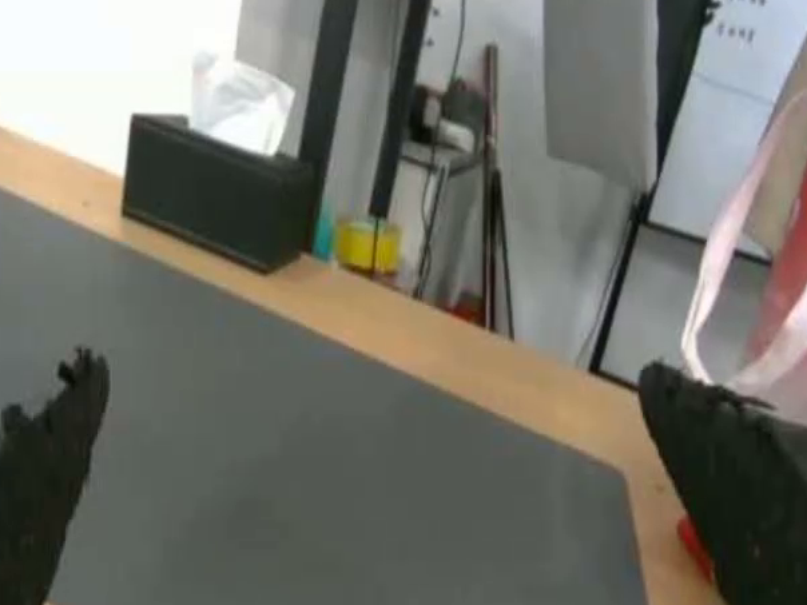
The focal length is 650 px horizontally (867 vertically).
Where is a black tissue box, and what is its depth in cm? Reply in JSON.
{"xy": [235, 202], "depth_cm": 77.1}
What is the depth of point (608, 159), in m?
1.760
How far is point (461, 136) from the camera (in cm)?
256.3
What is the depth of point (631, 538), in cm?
48.8
